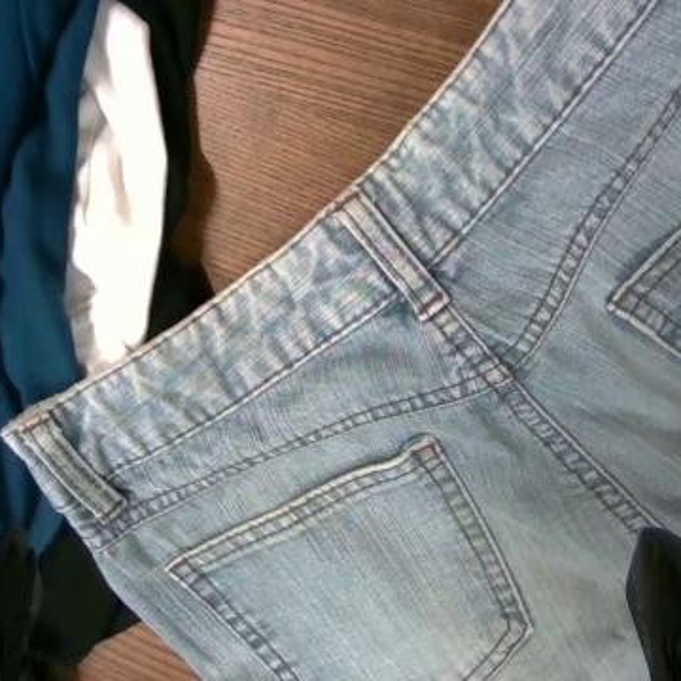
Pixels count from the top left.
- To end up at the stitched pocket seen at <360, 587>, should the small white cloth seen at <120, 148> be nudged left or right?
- right
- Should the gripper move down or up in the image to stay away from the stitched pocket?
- up
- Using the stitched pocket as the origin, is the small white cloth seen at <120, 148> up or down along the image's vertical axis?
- up
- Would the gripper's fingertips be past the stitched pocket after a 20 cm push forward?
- yes
